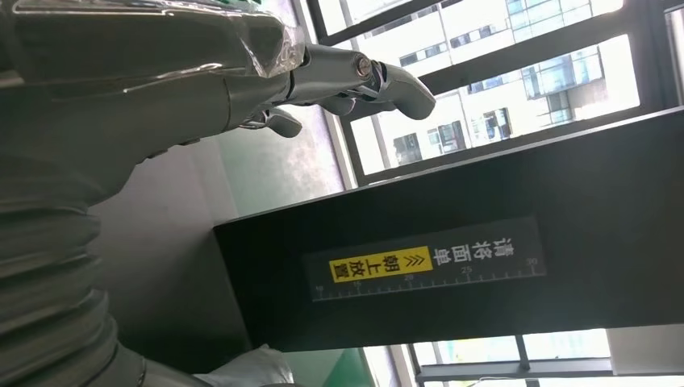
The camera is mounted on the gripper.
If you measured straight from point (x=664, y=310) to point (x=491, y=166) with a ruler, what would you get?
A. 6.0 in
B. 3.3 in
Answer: A.
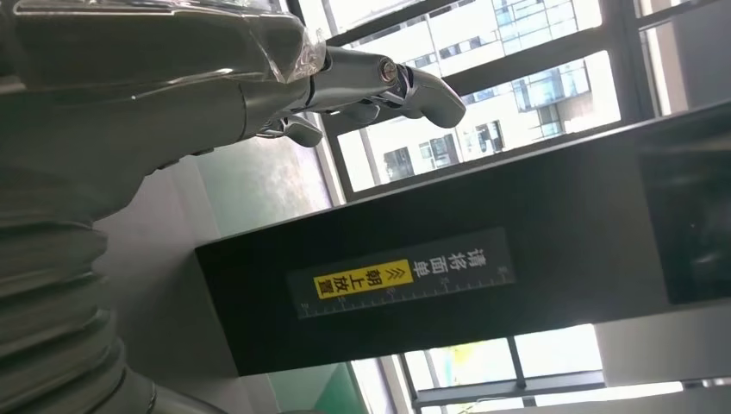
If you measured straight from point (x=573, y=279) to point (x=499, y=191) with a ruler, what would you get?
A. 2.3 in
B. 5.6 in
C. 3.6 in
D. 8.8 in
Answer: C.
